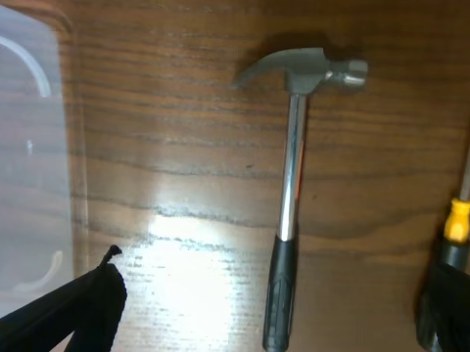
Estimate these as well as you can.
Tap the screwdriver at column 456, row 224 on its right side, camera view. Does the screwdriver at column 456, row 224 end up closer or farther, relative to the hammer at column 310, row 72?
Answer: Closer.
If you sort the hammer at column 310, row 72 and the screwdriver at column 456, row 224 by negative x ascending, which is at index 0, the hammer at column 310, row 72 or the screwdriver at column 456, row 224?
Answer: The screwdriver.
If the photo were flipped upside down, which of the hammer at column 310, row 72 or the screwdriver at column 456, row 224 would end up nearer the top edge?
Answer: The screwdriver.
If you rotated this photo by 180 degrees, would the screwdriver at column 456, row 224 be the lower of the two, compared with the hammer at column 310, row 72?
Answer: No.
